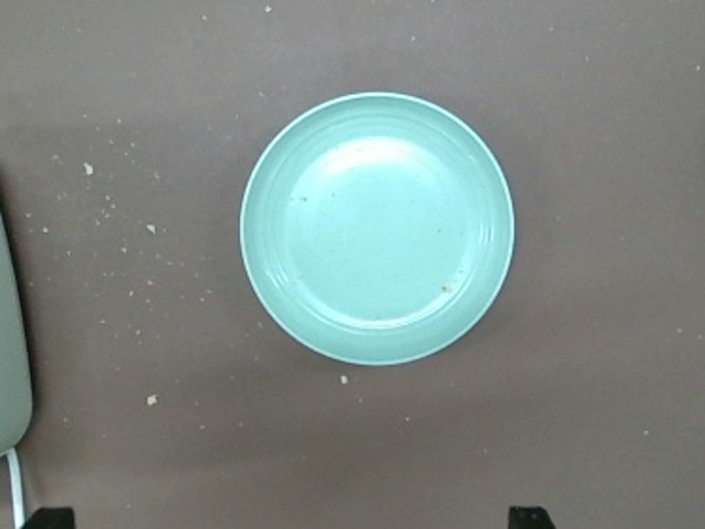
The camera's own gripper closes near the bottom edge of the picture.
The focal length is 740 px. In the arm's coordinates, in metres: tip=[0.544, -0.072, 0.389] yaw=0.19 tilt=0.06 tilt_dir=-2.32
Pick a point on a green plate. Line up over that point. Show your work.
Green plate: pixel (375, 229)
Spot straight below the gripper: (352, 265)
Error right in the picture: about 0.017 m
Error up in the picture: about 0.026 m
Picture right, in the arm's axes = (cos(yaw), sin(yaw)) = (cos(0.19), sin(0.19)) = (0.982, 0.189)
Picture up, in the arm's axes = (-sin(yaw), cos(yaw)) = (-0.189, 0.982)
Move = error right * picture right + error up * picture up = 0.017 * (0.982, 0.189) + 0.026 * (-0.189, 0.982) = (0.012, 0.029) m
Target = tip + move = (0.544, -0.072) + (0.012, 0.029) = (0.556, -0.043) m
Distance to move = sqrt(0.012^2 + 0.029^2) = 0.031 m
Lined up already (within 0.02 m)? 0.031 >= 0.02, so no
